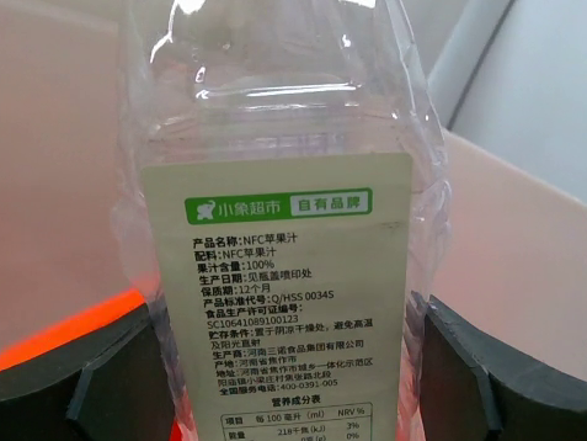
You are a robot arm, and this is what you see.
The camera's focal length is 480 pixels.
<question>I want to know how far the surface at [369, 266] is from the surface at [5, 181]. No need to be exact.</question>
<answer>~447 millimeters</answer>
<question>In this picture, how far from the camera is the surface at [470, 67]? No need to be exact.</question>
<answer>~1134 millimeters</answer>
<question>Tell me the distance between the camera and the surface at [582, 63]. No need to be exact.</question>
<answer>~978 millimeters</answer>
